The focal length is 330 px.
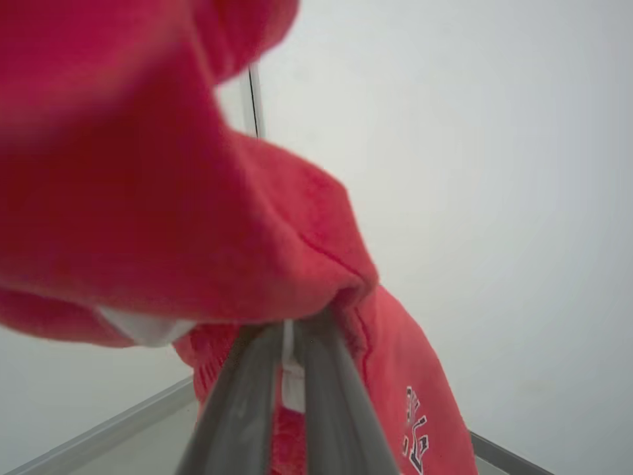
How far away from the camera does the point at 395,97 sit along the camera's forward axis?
0.580m

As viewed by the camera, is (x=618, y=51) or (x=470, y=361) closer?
(x=618, y=51)

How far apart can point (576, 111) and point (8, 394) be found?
39.07 inches

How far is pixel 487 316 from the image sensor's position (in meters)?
0.551

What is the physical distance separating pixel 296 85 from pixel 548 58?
1.538ft

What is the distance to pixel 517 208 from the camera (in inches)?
19.07

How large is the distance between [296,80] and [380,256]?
421 millimetres

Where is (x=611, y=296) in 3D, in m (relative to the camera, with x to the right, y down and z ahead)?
(0.390, 0.078, 0.424)

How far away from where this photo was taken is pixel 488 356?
0.565 meters

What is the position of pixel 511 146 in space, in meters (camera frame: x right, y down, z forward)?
(0.274, -0.128, 0.473)

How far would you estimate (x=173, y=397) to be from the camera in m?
0.745

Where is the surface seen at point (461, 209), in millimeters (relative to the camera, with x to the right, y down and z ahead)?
(237, -45, 543)

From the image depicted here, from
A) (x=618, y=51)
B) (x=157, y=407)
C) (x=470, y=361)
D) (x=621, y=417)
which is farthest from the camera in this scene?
(x=157, y=407)

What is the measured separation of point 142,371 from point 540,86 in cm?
88.3

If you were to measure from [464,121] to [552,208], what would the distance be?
178 mm

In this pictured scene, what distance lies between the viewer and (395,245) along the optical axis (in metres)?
0.652

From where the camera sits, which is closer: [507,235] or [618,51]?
[618,51]

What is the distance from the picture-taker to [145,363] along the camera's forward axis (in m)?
0.693

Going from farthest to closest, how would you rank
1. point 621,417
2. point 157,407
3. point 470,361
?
point 157,407
point 470,361
point 621,417

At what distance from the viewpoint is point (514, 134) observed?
0.468 meters

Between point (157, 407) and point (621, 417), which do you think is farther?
point (157, 407)

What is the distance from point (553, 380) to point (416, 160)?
41.9cm

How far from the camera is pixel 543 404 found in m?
0.515
